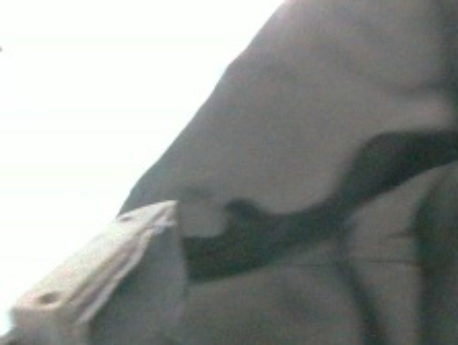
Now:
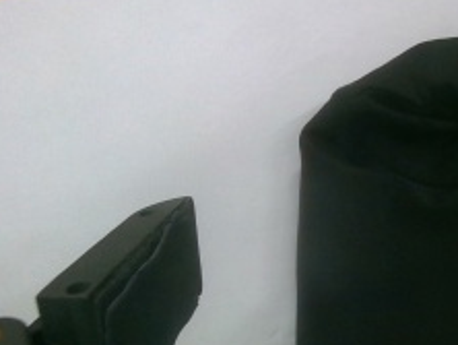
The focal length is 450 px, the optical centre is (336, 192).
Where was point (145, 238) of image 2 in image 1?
on the gripper
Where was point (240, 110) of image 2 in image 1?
out of view
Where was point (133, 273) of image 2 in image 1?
on the gripper
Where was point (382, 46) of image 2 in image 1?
out of view
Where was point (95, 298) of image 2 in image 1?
on the gripper
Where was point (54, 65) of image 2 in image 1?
out of view
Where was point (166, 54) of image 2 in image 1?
out of view
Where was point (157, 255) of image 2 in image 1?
on the gripper
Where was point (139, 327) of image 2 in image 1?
on the gripper
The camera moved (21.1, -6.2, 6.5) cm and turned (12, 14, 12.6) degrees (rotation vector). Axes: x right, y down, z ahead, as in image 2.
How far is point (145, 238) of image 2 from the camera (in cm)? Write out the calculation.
Same point in image 1: it moves with the camera, so can't triangulate
Estimated depth: about 7.4 cm
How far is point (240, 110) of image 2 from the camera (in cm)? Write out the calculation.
Same point in image 1: out of view, so can't triangulate
Estimated depth: about 21.9 cm
